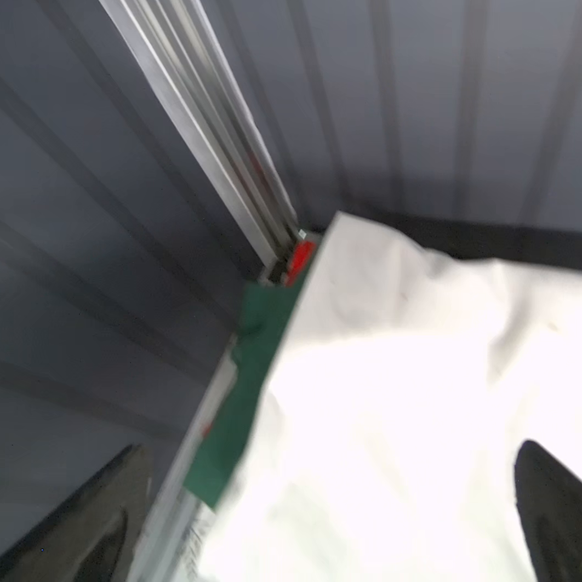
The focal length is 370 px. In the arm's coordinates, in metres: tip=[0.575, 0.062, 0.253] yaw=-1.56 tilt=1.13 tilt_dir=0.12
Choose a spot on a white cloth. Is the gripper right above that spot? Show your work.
White cloth: pixel (440, 359)
Going straight down, the gripper lands at: (386, 514)
Error right in the picture ≈ 0.044 m
Error up in the picture ≈ 0.077 m
Picture right, in the arm's axes = (cos(yaw), sin(yaw)) = (cos(-1.56), sin(-1.56)) = (0.011, -1.000)
Picture up, in the arm's axes = (-sin(yaw), cos(yaw)) = (1.000, 0.011)
Move = error right × picture right + error up × picture up = 0.044 × (0.011, -1.000) + 0.077 × (1.000, 0.011) = (0.077, -0.043) m
Goal = tip + move = (0.575, 0.062) + (0.077, -0.043) = (0.652, 0.019) m
Distance to move = √(0.077² + (-0.043)²) = 0.088 m
Lined up (within 0.02 m)? 0.088 ≥ 0.02, so no
